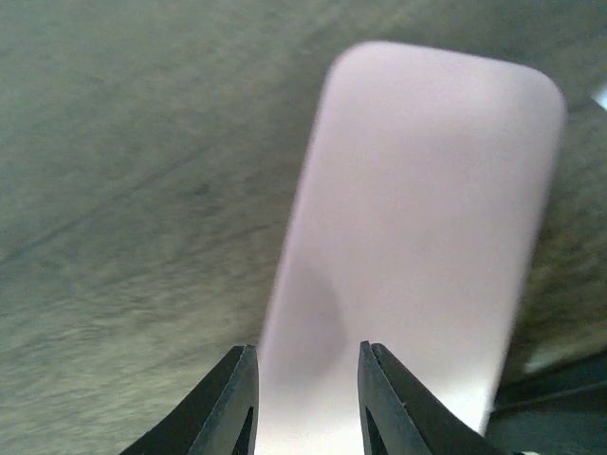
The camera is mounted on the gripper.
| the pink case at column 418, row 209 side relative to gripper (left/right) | right |
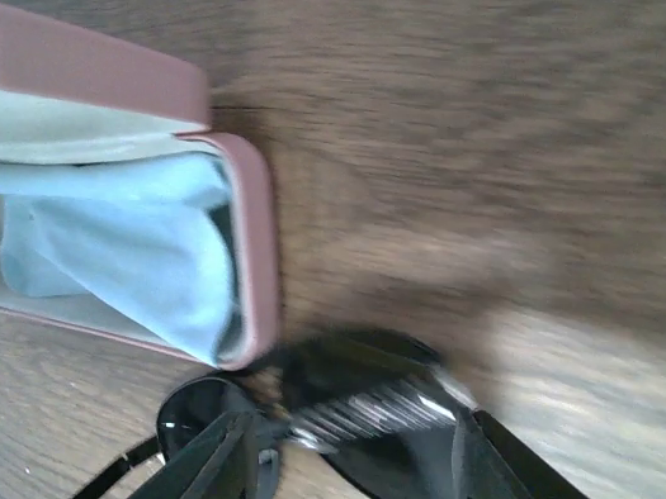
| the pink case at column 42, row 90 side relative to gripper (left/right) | left |
